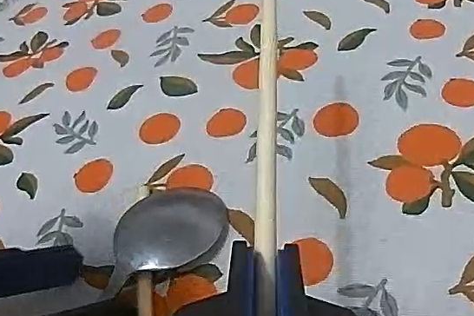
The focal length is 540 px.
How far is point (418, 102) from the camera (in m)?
0.24
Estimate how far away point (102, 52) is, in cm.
32.7
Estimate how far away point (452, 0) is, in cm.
29.2
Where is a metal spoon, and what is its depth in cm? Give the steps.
Pixel: (168, 231)
Endpoints: (114, 252), (225, 205)
Span in the image = √((225 - 114)² + (252 - 205)²) = 121 px
True span ≈ 5.1 cm
Depth = focal length · true span / span in the image = 540 · 5.1 / 121 = 22.8 cm
